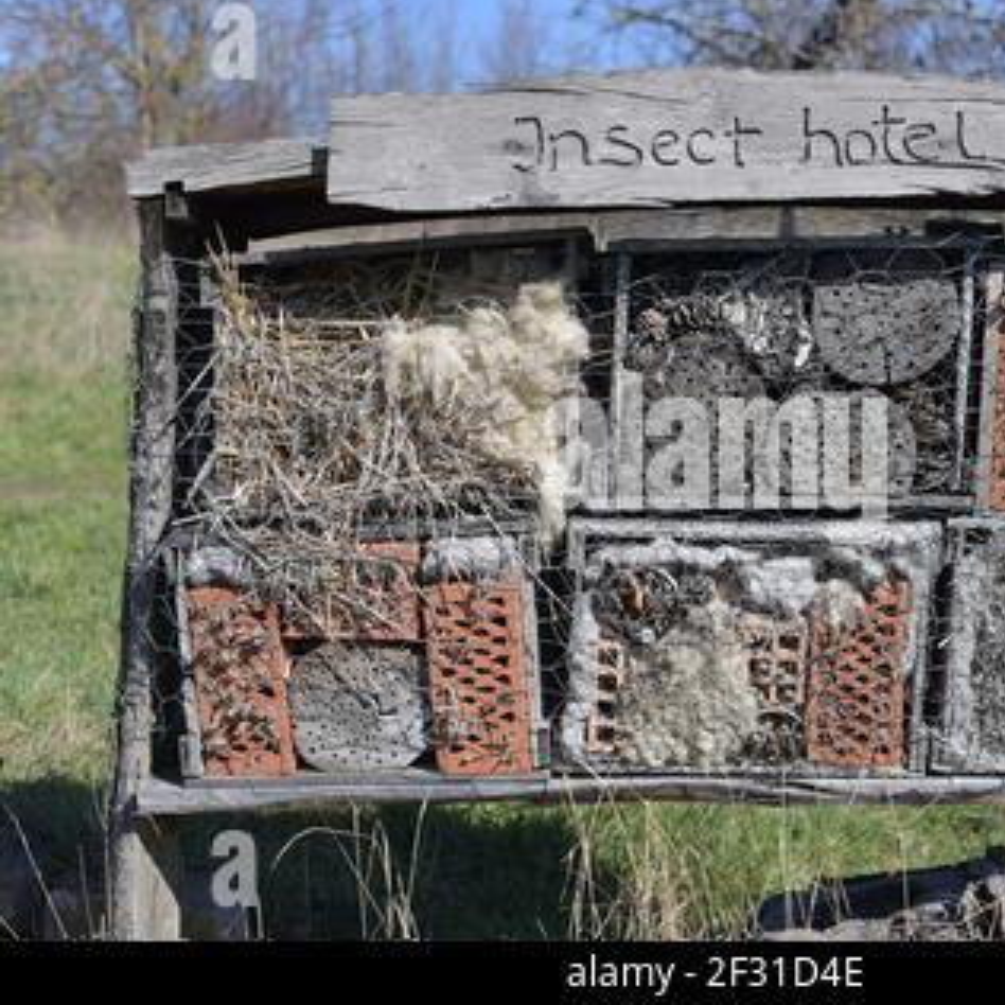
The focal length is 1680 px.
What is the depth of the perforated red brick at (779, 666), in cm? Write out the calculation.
Endpoints: (770, 618), (763, 715)
Real size ≈ 21.8 cm
Size in the image = √((770 − 763)² + (715 − 618)²) = 97 px
Depth = focal length × real size / size in the image = 1680 × 21.8 / 97 = 377.6 cm
